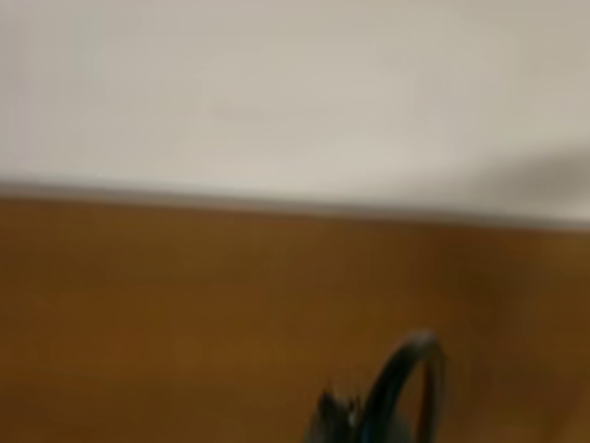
### Is the spot at column 100, row 303 more distant from the camera than 90cm? Answer in JSON.
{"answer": false}

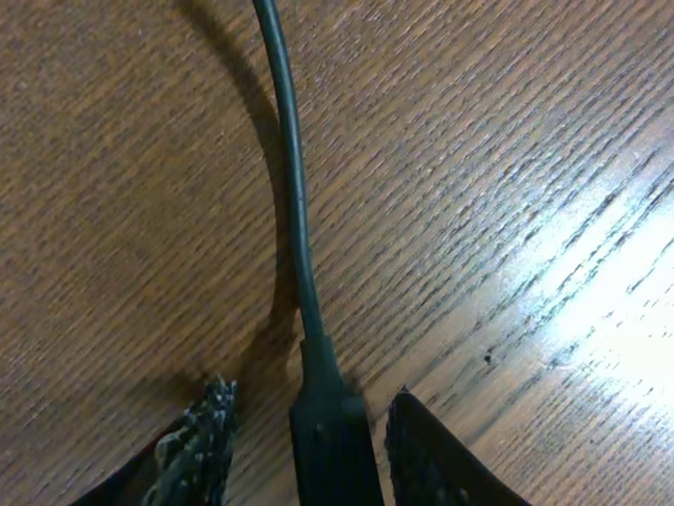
### Is the spot at column 539, row 270 more distant from the camera than 20cm? Answer in JSON.
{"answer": false}

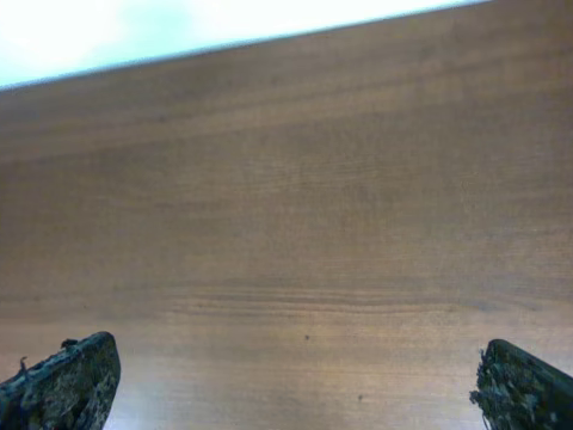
### Is the spot at column 524, row 266 more distant from the camera than 30cm? Answer in JSON.
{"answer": true}

